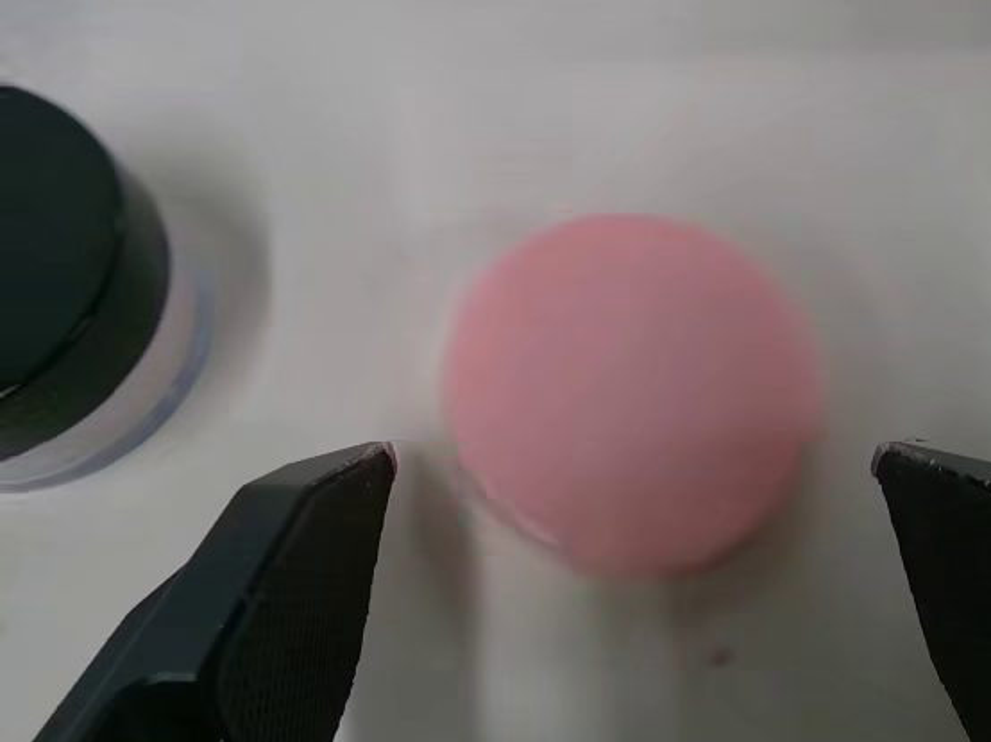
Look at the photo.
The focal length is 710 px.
Moving the black round compact horizontally to reach the pink makeup sponge: right or left?
A: left
B: right
B: right
Compared with 1 in, is the pink makeup sponge narrower?
A: No
B: Yes
A: No
